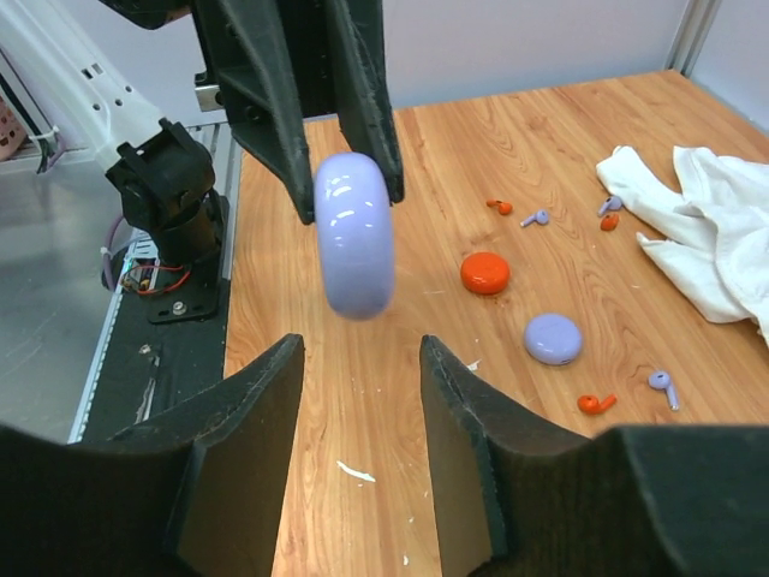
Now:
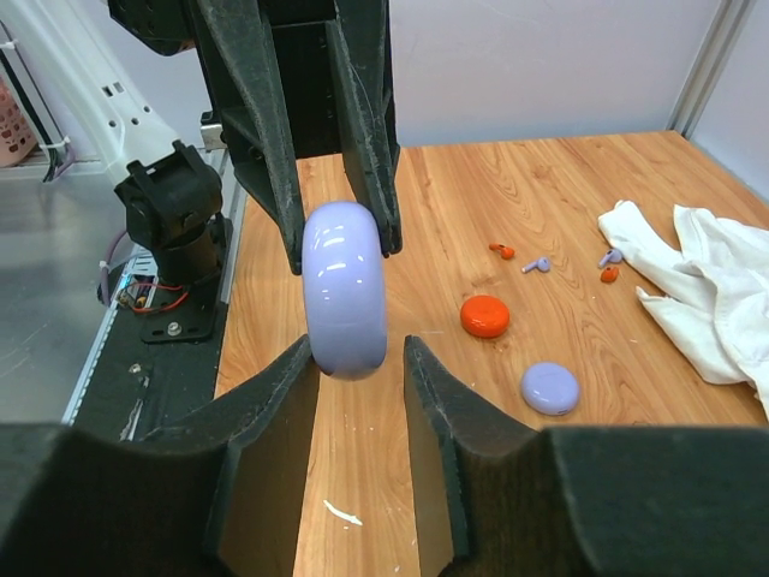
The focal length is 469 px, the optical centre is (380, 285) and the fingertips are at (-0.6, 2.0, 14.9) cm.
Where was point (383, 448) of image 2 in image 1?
[392, 408]
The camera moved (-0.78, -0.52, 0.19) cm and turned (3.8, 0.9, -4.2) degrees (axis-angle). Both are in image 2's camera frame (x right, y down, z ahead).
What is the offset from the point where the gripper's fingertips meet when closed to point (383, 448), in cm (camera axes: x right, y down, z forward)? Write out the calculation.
In image 1: (392, 408)
Lens distortion: small
Without the rotation = (392, 408) rotated by (-3.8, -0.9, 4.2) degrees = (374, 442)
Parallax in x = 374 - 383 = -9 px, too small to triangulate
Estimated depth ≈ 38.5 cm
Right of the camera = (x - centre x) * depth / focal length = (383 - 380) * 38.5 / 469 = 0.2 cm
Down from the camera = (y - centre y) * depth / focal length = (448 - 285) * 38.5 / 469 = 13.4 cm
From the fingertips = (right, down, depth) - fingertips = (0.2, 13.4, 38.5) - (-0.6, 2.0, 14.9) = (0.8, 11.4, 23.6) cm
Would closing now pinch that exact spot? no
